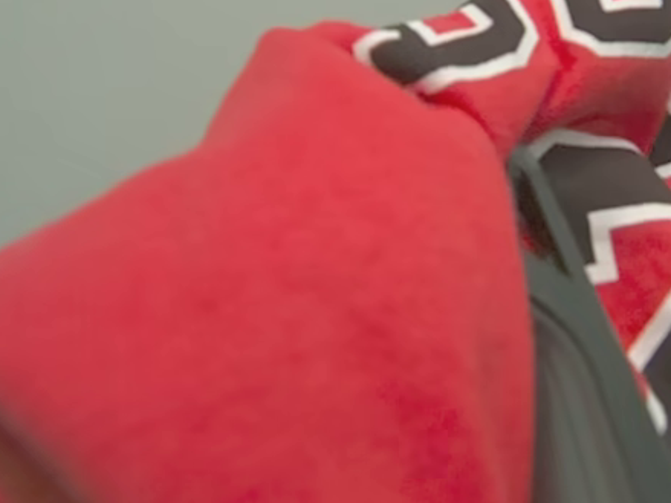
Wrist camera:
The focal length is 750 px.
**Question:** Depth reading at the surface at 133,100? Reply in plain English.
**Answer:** From where the picture was taken, the surface at 133,100 is about 586 mm away.

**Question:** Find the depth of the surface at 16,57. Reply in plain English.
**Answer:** The depth of the surface at 16,57 is 546 mm.

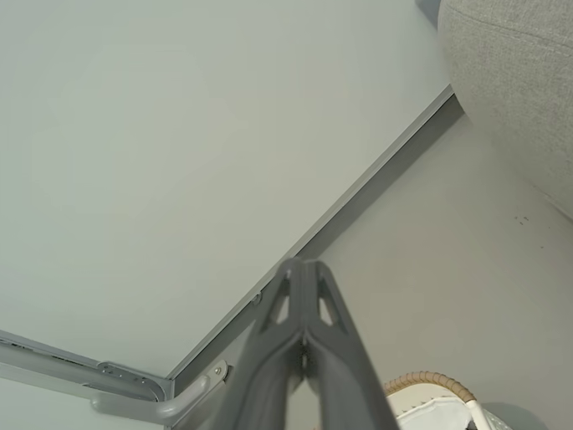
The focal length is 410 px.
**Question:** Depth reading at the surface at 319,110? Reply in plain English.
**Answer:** From where the picture was taken, the surface at 319,110 is about 674 mm away.

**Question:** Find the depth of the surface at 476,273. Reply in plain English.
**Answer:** The depth of the surface at 476,273 is 567 mm.

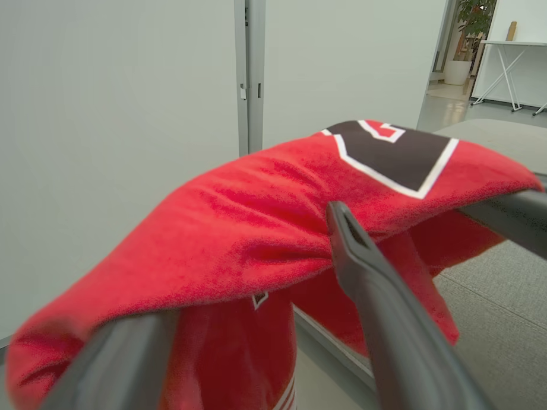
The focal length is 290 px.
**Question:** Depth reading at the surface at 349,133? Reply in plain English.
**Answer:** From where the picture was taken, the surface at 349,133 is about 113 mm away.

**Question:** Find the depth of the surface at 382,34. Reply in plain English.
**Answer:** The depth of the surface at 382,34 is 944 mm.

